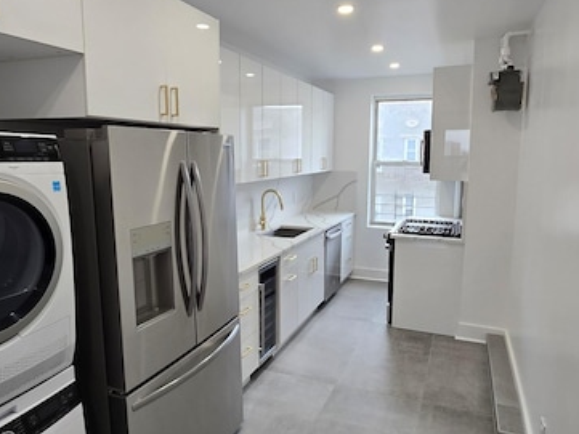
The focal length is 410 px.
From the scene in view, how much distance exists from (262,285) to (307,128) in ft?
6.40

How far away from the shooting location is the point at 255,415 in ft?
8.39

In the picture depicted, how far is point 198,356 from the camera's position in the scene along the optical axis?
77.5 inches

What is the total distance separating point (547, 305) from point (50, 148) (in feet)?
6.78

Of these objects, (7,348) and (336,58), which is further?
(336,58)

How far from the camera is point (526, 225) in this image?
8.31ft

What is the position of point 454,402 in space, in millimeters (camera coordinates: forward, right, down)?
(2658, 1076, 1201)

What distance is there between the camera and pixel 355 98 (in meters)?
4.95

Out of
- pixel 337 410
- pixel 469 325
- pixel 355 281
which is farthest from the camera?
pixel 355 281

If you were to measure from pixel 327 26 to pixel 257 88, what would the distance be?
2.33ft

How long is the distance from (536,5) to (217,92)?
6.61 ft

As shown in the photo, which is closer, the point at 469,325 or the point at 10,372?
the point at 10,372

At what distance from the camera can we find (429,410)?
102 inches

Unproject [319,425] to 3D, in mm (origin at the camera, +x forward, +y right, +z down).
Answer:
(2465, 187, 1235)

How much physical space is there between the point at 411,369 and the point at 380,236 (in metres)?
2.25

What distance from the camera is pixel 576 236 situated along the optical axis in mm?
1430

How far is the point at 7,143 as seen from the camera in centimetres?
119

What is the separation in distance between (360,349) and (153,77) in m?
2.58

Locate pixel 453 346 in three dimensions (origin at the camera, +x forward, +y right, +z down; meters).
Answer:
(3.40, 1.37, 1.07)

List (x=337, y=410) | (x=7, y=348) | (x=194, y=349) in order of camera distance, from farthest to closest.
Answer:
(x=337, y=410), (x=194, y=349), (x=7, y=348)

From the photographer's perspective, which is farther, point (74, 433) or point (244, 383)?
point (244, 383)

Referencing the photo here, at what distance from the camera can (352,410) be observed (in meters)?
2.59

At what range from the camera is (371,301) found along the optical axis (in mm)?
4405
